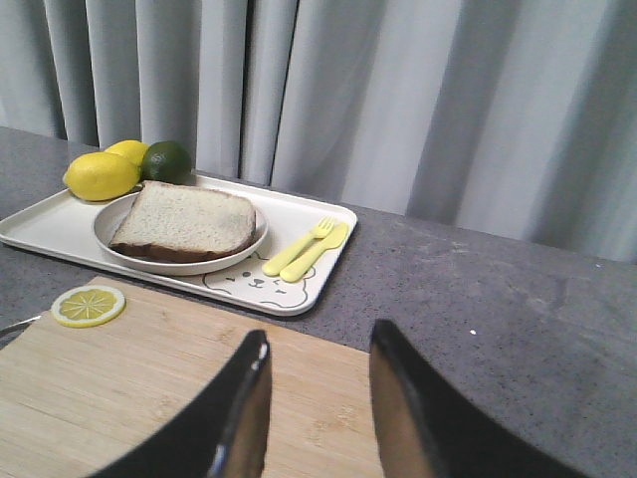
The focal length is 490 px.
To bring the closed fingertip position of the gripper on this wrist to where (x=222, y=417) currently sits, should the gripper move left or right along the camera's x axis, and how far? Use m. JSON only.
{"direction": "left", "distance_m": 0.017}

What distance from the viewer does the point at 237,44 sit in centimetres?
69.8

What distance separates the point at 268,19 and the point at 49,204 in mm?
373

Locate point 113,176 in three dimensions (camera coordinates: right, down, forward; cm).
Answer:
(-26.0, -6.6, 63.6)

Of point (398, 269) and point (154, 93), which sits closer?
point (398, 269)

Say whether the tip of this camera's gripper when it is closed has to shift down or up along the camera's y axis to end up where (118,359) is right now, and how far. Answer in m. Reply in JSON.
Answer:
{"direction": "down", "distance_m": 0.072}

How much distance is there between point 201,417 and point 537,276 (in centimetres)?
60.9

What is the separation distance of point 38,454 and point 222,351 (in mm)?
144

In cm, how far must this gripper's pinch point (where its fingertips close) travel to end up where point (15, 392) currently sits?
32.9

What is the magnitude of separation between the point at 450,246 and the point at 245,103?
37.0 centimetres

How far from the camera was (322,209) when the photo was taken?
0.698 m

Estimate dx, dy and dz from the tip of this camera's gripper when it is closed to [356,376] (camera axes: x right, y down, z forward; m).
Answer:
(0.031, 0.089, 0.281)

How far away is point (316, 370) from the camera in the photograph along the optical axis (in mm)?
399

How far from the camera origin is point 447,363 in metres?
0.448

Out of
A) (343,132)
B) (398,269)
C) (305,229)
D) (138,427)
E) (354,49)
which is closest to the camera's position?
(138,427)

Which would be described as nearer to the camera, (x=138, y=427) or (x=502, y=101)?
(x=138, y=427)

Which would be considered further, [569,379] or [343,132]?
[343,132]

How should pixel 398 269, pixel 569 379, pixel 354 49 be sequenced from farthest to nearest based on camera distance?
pixel 354 49, pixel 398 269, pixel 569 379

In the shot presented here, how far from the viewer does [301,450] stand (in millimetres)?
332

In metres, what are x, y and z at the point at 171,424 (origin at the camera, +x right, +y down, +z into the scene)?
(-0.022, 0.030, 0.076)

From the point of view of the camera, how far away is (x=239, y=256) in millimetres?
525

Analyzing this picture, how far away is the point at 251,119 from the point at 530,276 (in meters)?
0.449

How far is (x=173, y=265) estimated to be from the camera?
1.603 ft

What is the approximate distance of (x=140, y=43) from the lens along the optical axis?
736 mm

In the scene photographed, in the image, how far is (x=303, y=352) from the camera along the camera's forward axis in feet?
1.368

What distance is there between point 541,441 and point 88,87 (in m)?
0.827

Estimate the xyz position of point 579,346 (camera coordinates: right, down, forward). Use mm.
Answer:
(263, 118, 493)
